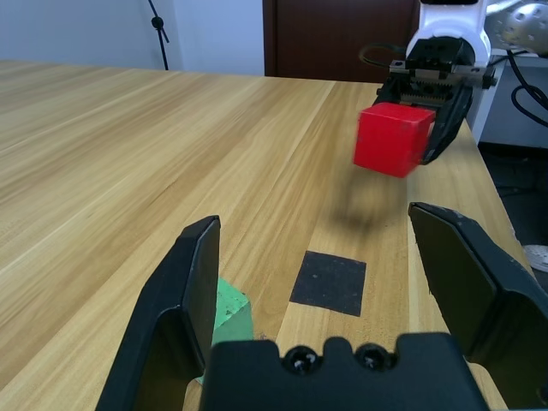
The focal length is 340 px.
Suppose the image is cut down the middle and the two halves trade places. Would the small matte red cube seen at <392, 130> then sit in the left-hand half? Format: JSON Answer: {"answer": "yes"}
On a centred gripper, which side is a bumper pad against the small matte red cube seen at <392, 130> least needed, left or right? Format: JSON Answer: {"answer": "left"}
